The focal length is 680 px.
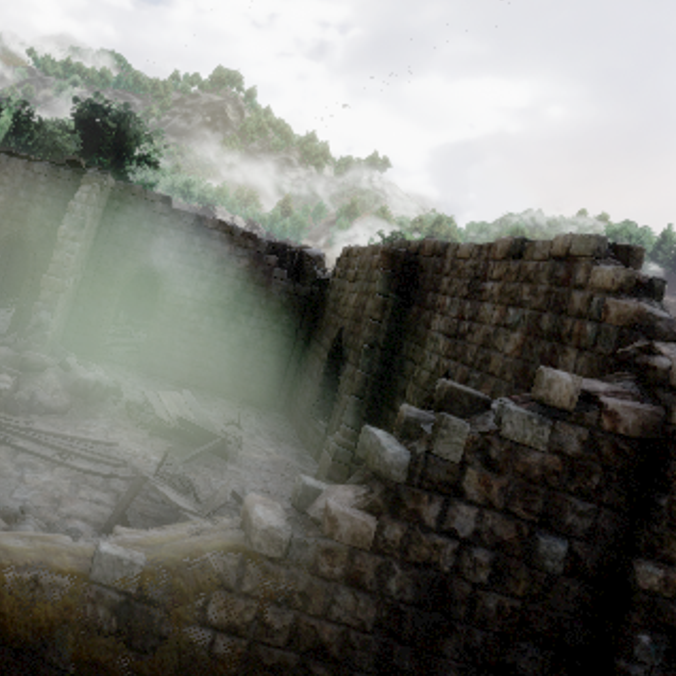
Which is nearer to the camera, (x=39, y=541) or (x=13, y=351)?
(x=39, y=541)

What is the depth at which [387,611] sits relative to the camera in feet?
27.5

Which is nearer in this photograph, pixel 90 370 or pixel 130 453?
pixel 130 453

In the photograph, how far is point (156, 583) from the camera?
7.72 m

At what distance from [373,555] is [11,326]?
21.4m

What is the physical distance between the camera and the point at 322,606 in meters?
8.20

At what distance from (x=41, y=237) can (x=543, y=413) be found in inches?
861

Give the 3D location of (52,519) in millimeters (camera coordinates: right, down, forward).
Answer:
(-4930, 3088, 11725)

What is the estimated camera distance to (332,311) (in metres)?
24.4

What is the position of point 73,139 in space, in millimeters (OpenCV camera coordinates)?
(-16982, -12665, 40309)

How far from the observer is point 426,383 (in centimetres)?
1556

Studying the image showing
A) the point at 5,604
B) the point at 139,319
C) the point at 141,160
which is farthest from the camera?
the point at 141,160

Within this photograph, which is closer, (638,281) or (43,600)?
(43,600)

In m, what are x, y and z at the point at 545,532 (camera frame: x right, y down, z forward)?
(2.18, 2.04, 8.63)

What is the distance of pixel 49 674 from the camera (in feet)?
24.8

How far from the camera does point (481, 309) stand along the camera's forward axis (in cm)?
1382

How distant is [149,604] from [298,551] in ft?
5.59

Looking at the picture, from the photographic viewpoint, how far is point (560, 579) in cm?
873

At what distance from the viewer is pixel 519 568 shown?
28.3 feet

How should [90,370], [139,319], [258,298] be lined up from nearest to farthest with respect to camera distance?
[90,370], [258,298], [139,319]

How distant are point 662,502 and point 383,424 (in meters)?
9.27

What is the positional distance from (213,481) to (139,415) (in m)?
4.33

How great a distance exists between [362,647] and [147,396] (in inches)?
523
